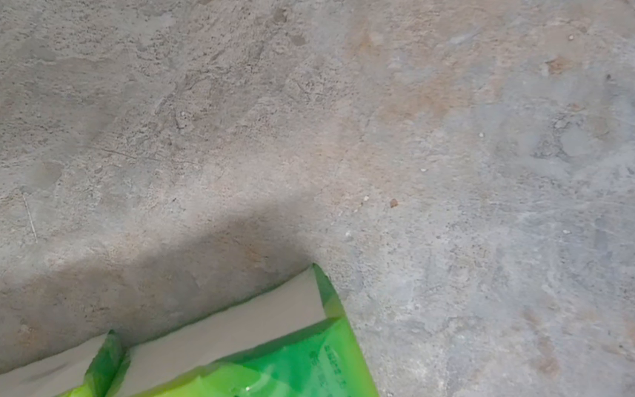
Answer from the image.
### Camera-to-point at (501, 349) range in mm?
252 mm

### Tell me the distance from the viewpoint to the point at (262, 292). [mm]
233 mm

### I want to know how far the point at (21, 170) is from the camera. [mm]
209 mm

### Tell me the distance between the point at (30, 98) and the point at (501, 349). [mm]
239 mm

### Give me the depth of the point at (30, 98). [mm]
206 mm

### How far is the point at (513, 107) from me, looking through this camera in mm?
240 mm

### Say the depth of the point at (444, 21). [mm]
232 mm

### Let me know the depth of the point at (398, 248). [mm]
240 mm

